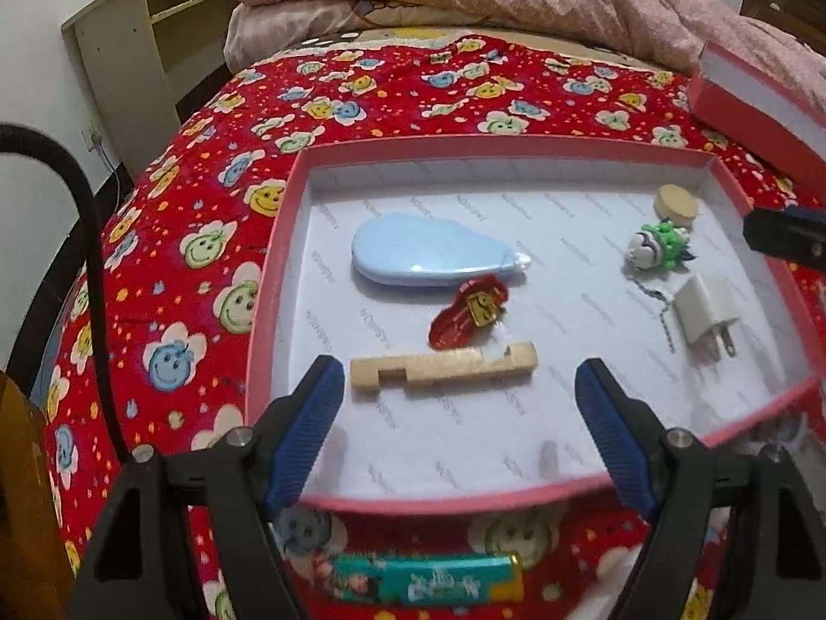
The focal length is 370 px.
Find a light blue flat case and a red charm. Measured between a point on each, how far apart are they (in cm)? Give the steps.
Light blue flat case: at (425, 256), depth: about 16.9 cm
Red charm: at (470, 314), depth: about 15.4 cm
Offset across the image: about 3.2 cm
Depth offset = 16.9 - 15.4 = 1.5 cm
Distance = sqrt(offset across the image^2 + depth offset^2) = sqrt(3.2^2 + 1.5^2) = 3.5 cm
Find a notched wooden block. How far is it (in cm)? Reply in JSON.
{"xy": [443, 371], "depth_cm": 14.1}
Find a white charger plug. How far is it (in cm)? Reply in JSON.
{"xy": [709, 314], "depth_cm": 14.7}
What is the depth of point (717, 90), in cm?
29.7
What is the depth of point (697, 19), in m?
0.501
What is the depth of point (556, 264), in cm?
18.7
